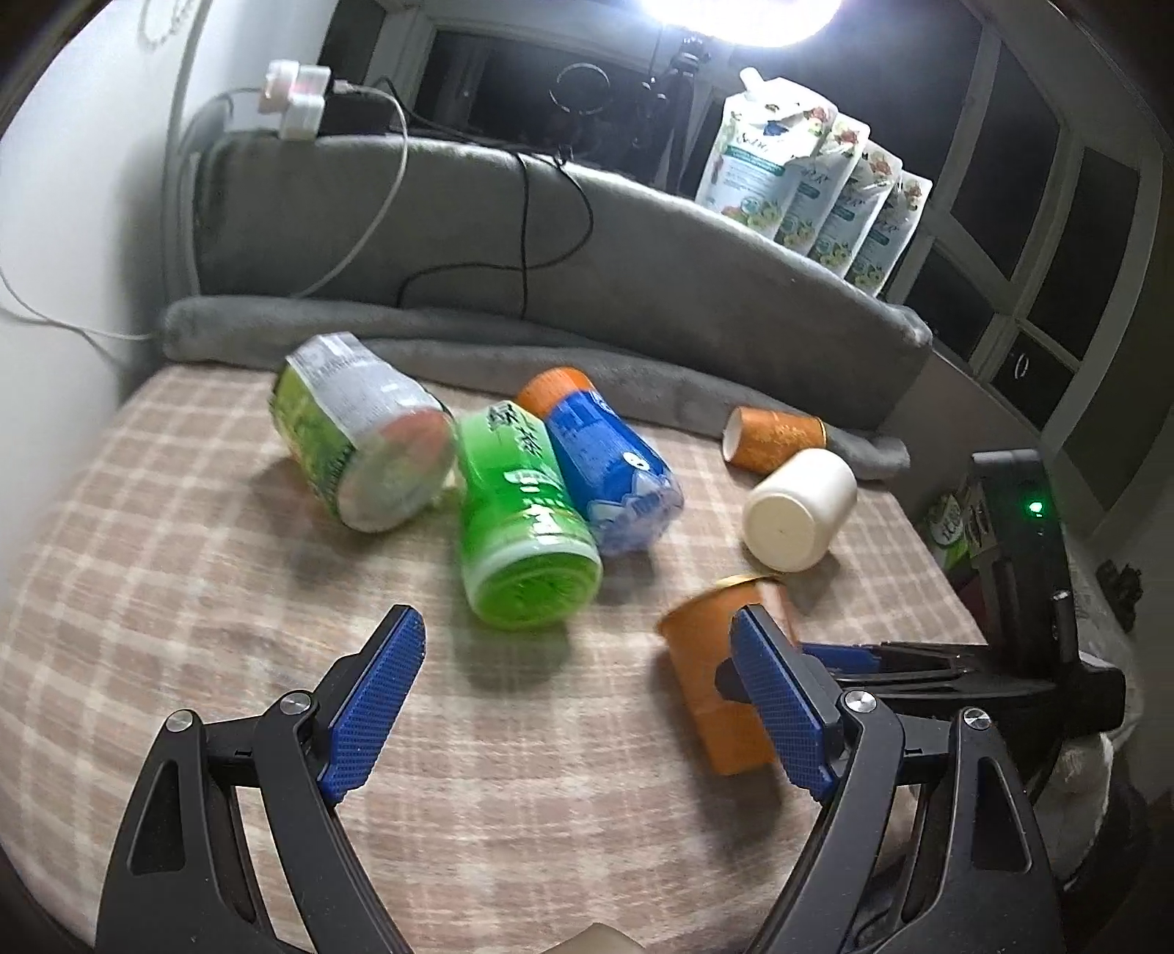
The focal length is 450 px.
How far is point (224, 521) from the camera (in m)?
0.198
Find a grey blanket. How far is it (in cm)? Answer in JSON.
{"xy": [483, 352], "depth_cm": 34.9}
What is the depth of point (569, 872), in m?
0.134
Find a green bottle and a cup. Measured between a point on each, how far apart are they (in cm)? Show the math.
Green bottle: pixel (532, 564), depth ~ 18.6 cm
Cup: pixel (792, 514), depth ~ 27.8 cm
Offset in the image plane ~ 16.3 cm
Depth offset = 27.8 - 18.6 = 9.2 cm
Straight-line distance = sqrt(offset in the image plane**2 + depth offset**2) = sqrt(16.3**2 + 9.2**2) = 18.7 cm
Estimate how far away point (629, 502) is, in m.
0.238
